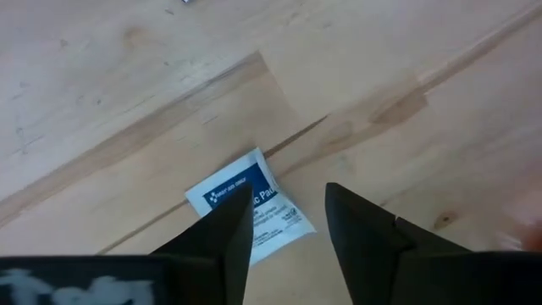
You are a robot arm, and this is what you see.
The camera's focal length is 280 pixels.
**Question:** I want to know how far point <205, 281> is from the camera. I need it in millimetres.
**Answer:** approximately 49 mm

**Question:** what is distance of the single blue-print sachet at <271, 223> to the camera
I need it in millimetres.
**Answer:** approximately 138 mm

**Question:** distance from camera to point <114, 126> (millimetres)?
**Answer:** approximately 125 mm

